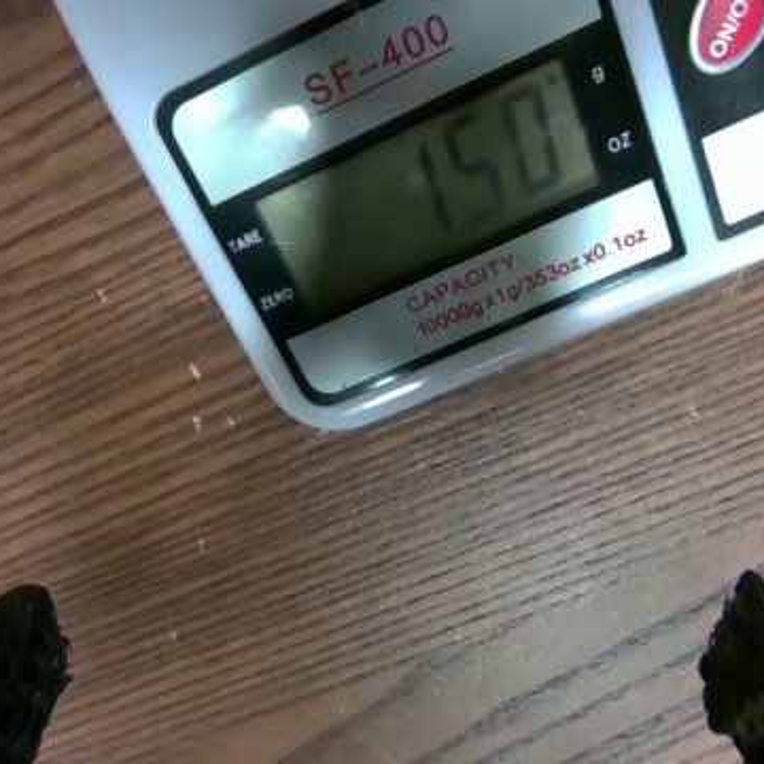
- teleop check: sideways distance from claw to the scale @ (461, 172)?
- Right 10 millimeters.
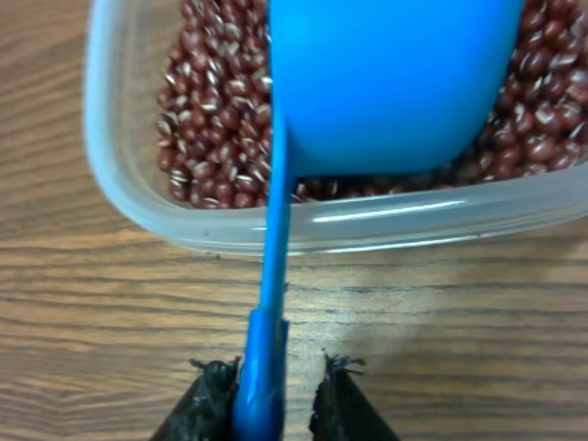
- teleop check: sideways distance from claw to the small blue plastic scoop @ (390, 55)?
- Right 21 millimeters.
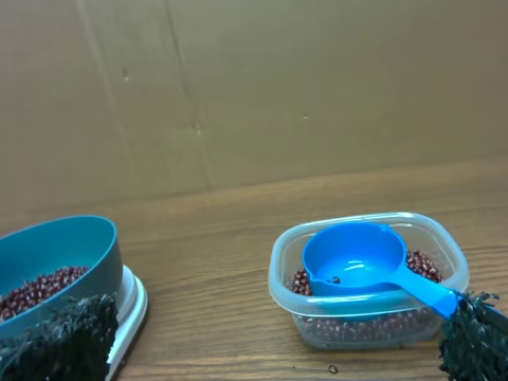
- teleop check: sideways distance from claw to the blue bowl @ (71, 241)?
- Left 238 millimeters.
